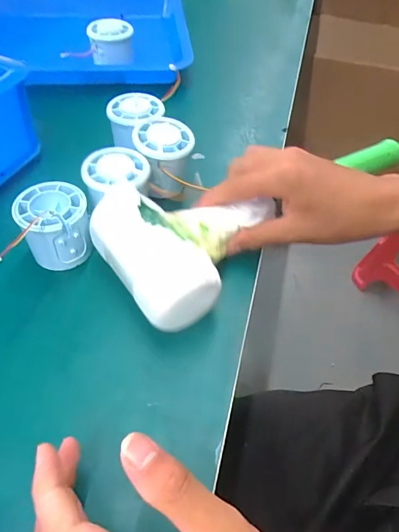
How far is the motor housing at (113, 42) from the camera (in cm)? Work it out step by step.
Edges: (86, 34), (133, 34)
Actual size ~ 6.1 cm
Size in the image = 133 - 86 = 47 px
Focal length ~ 400 px
Depth = focal length * actual size / size in the image = 400 * 6.1 / 47 = 51.9 cm
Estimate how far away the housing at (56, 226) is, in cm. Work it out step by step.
Edges: (51, 181), (52, 271)
Actual size ~ 7.4 cm
Size in the image = sqrt((52 - 51)**2 + (271 - 181)**2) = 90 px
Depth = focal length * actual size / size in the image = 400 * 7.4 / 90 = 32.9 cm
